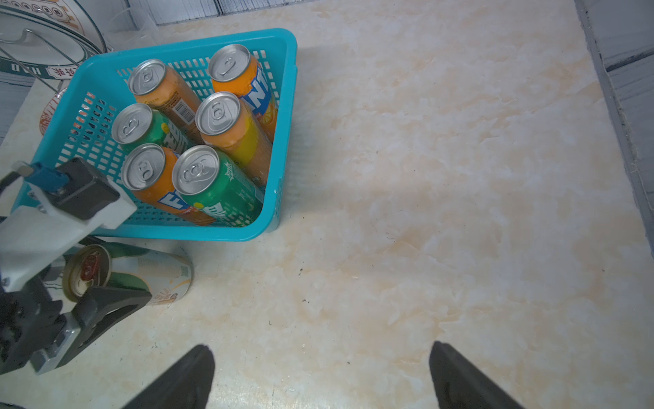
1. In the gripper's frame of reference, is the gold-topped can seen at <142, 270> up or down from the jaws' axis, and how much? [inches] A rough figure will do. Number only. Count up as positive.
-3
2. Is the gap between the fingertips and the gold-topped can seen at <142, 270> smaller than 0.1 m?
Nope.
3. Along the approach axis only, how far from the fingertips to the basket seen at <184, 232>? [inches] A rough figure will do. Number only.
5
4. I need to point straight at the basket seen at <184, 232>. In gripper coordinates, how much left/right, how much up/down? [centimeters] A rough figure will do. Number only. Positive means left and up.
[+14, -3]
